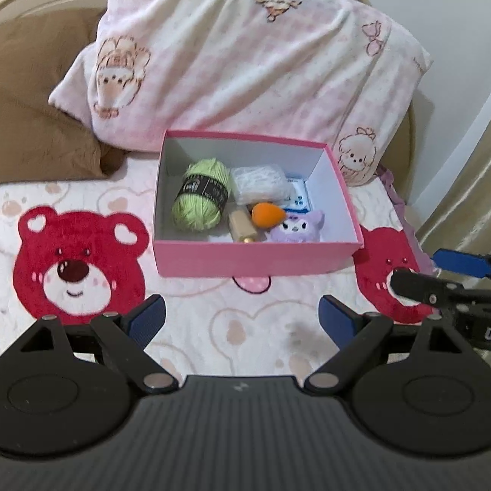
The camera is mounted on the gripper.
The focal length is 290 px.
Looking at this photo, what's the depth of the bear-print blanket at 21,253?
Roughly 35.2 centimeters.
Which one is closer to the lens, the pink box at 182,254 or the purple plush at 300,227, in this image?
The pink box.
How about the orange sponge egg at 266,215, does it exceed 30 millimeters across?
Yes.
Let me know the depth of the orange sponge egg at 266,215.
Roughly 43.0 centimeters.
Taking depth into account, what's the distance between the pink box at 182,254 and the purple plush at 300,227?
Roughly 19.7 centimeters.
